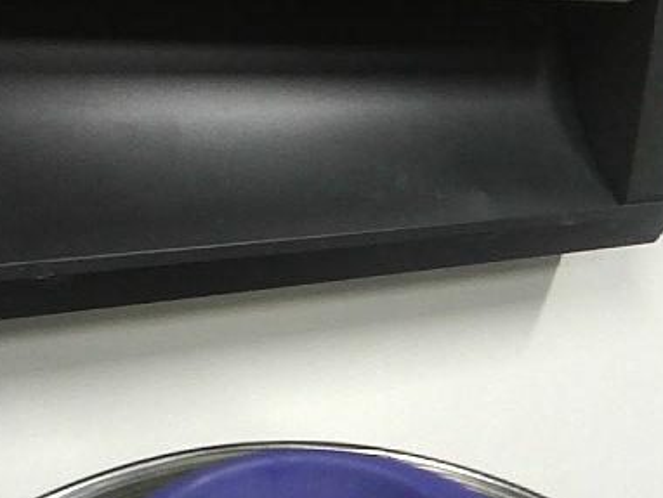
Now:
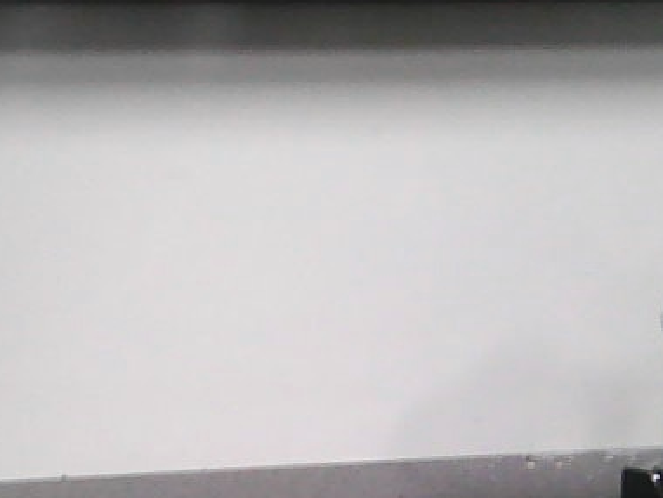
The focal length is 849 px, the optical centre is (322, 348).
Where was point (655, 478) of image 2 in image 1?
out of view
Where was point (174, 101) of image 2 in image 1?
out of view
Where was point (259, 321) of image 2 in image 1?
out of view
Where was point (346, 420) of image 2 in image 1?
out of view
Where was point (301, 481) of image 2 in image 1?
out of view
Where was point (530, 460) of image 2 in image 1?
out of view
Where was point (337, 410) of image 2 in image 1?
out of view
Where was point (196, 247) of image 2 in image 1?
out of view
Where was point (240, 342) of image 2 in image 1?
out of view
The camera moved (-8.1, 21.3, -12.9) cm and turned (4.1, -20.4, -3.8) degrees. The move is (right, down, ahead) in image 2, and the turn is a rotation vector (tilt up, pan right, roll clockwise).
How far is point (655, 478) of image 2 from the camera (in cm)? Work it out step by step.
In image 1: out of view, so can't triangulate
Estimated depth ~ 39.5 cm
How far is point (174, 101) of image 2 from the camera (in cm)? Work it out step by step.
In image 1: out of view, so can't triangulate
Estimated depth ~ 52.7 cm
